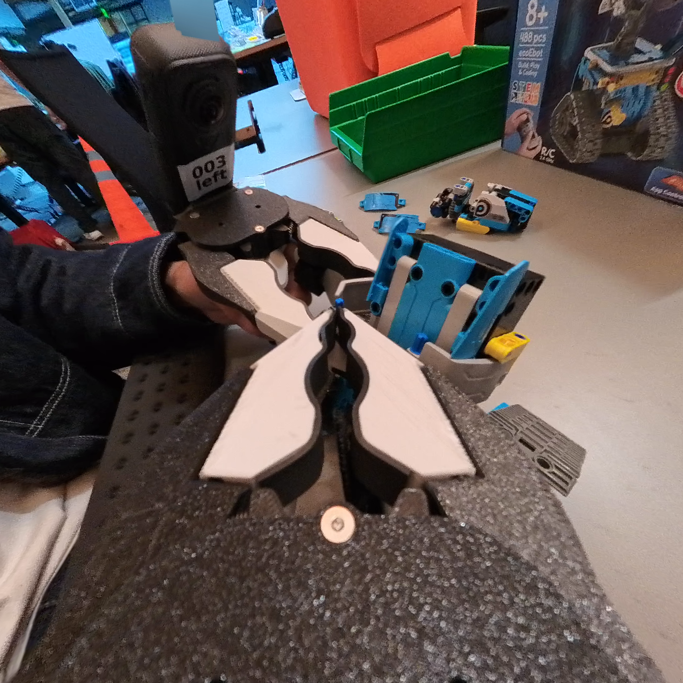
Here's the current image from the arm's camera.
I'd like the distance from the camera to the small blue-and-grey sub-assembly at (484, 212). Use centimeters. Digits only. -> 32.3
I'd like the distance from the camera to the green plastic bin at (417, 111). Use centimeters. Digits only. -> 42.1
I'd like the distance from the camera to the point at (526, 378). Use centimeters. Digits only. -> 22.1
I'd like the distance from the camera to the point at (620, 80). Use centimeters. Digits only. -> 29.2
I'd like the distance from the camera to the point at (409, 179). Use centimeters. Digits only. -> 47.3
